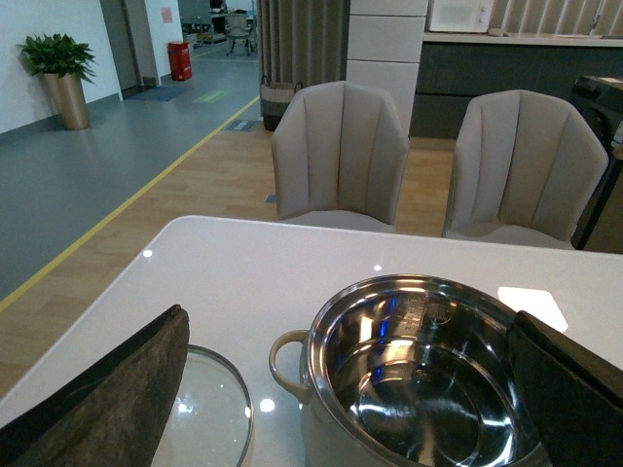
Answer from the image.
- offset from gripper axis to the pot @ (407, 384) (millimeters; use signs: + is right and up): 103, -299
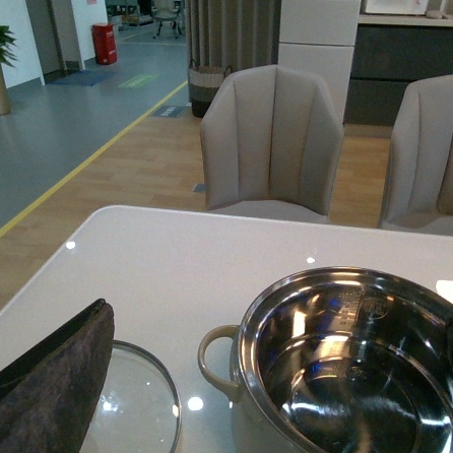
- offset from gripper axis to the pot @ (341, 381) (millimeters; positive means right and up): 103, -297
